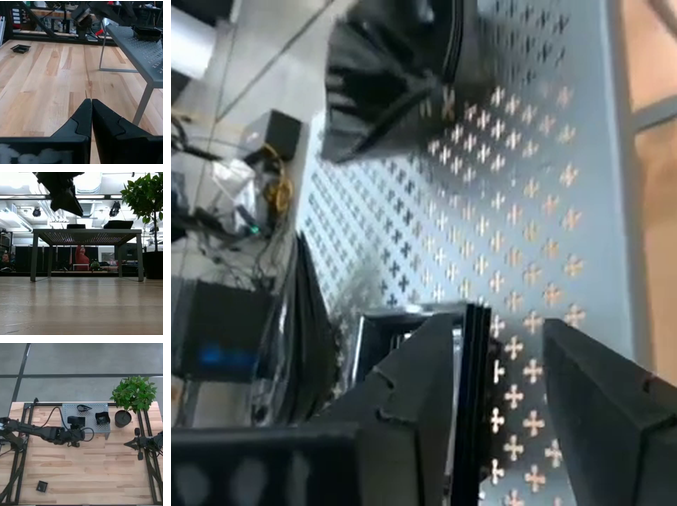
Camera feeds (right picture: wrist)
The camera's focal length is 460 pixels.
Homework: in the wrist camera image, how far above or below the gripper axis is the thin black mini plate @ (477, 369) (centimeters)? Use a full sentence.
=> Aligning the fingers with the thin black mini plate @ (477, 369), as seen in the wrist camera, takes a vertical move of 2.9 cm down.
My fingers vs the thin black mini plate @ (477, 369): how far apart, left to right (centimeters)? Use a full sentence.
=> In the left-right direction, the thin black mini plate @ (477, 369) is displaced from the claw by 0.4 cm left.
The thin black mini plate @ (477, 369): how far in front of the fingers, along the direction the hand points (centimeters)? Use a full sentence.
=> The approach depth from the fingertips to the thin black mini plate @ (477, 369) is about 3.0 cm.
